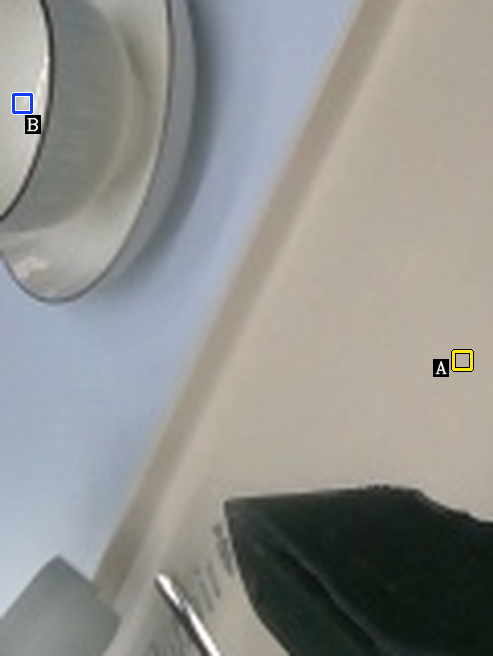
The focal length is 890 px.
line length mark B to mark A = 0.257 m
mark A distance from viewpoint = 0.264 m
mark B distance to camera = 0.416 m
